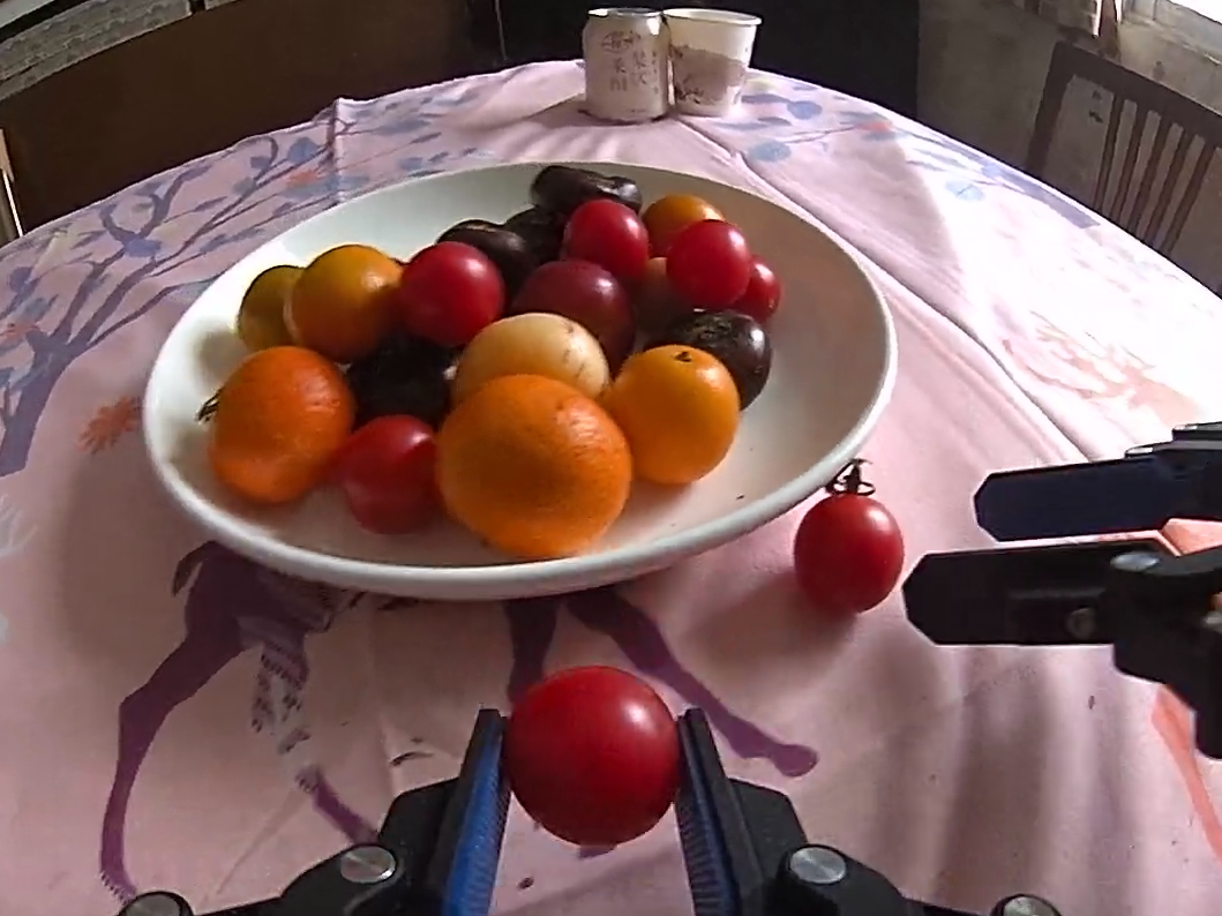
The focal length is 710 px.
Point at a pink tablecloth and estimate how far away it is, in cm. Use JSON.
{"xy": [1003, 307], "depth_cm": 27.9}
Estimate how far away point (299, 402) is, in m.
0.176
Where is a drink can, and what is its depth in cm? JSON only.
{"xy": [626, 61], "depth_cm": 42.8}
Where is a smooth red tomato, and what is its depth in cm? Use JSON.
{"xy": [593, 771], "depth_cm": 10.4}
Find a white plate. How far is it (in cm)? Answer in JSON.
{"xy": [830, 445], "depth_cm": 17.8}
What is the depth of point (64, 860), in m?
0.135
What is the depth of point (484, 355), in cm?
17.8
